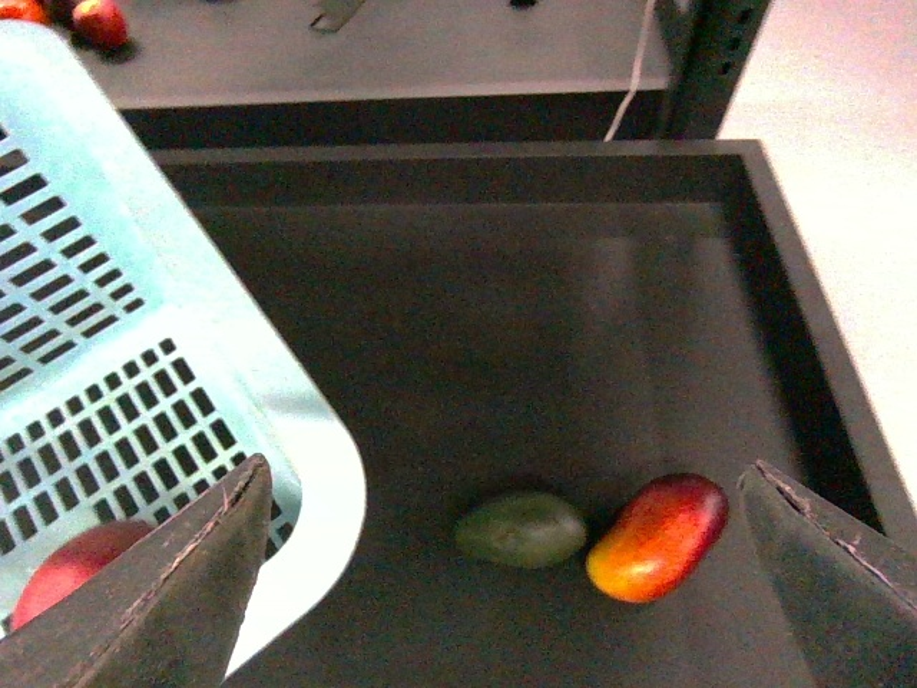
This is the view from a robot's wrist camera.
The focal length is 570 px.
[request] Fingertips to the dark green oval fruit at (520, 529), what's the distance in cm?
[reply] Roughly 34.1 cm.
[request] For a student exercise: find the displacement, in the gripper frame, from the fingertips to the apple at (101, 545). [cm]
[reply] 19.0 cm left, 15.9 cm down and 12.2 cm forward in the hand's frame.
